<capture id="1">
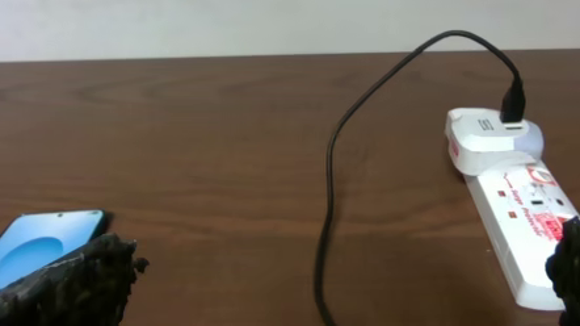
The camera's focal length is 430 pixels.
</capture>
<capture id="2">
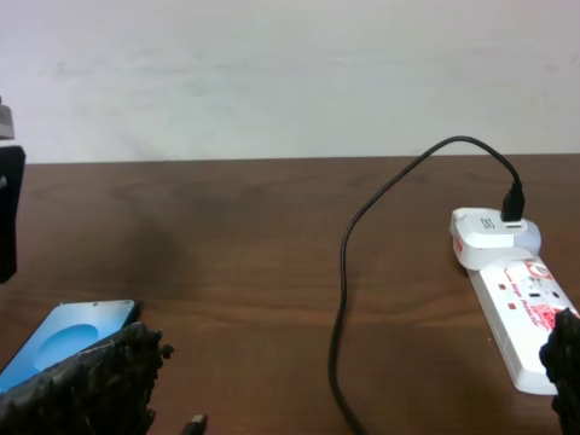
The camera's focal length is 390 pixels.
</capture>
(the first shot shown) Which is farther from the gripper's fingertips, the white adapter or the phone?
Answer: phone
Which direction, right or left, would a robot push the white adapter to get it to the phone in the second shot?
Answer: left
